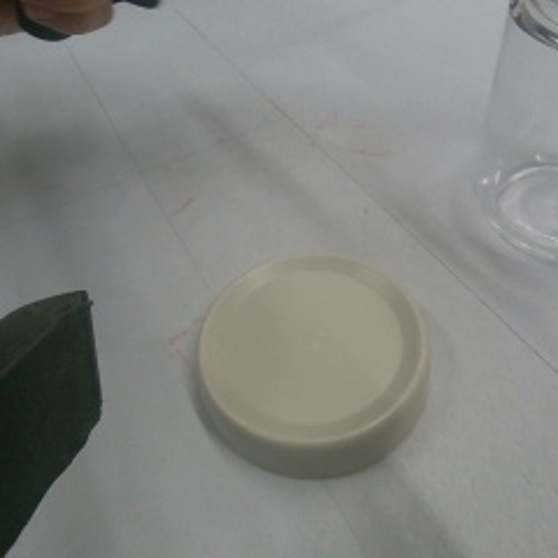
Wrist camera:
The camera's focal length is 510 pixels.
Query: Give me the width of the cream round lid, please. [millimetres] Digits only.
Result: 78
